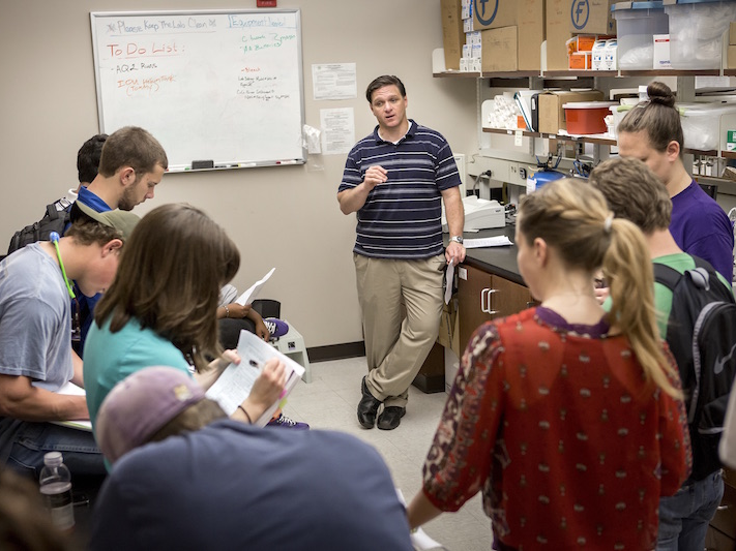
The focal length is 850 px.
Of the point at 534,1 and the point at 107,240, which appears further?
the point at 534,1

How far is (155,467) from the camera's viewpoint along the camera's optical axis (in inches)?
44.8

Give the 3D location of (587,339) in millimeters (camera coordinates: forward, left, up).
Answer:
(1465, -378, -110)

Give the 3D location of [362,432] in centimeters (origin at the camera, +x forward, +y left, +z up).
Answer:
(429, 3, -79)

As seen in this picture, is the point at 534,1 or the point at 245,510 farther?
the point at 534,1

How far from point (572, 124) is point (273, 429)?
3187mm

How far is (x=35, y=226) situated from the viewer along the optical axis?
326 centimetres

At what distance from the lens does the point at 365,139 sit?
170 inches

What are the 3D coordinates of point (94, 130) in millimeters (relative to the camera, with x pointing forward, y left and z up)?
(4749, 1528, 810)

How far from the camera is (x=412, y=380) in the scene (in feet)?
15.2

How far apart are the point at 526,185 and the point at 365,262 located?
3.71 ft

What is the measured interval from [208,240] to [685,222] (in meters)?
1.51

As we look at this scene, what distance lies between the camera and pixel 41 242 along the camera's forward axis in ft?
8.06

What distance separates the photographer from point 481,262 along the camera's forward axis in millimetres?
4123

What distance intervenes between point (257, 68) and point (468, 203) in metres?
1.45

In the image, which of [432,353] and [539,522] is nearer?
[539,522]

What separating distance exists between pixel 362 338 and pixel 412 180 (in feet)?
5.19

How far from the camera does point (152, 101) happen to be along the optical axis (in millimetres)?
4778

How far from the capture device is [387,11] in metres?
5.18

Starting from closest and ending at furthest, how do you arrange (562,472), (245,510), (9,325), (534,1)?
(245,510) < (562,472) < (9,325) < (534,1)

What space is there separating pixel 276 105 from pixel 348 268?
1.10 meters

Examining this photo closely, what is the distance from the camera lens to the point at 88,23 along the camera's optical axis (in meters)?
4.66

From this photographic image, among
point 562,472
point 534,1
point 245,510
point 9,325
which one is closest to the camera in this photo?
point 245,510
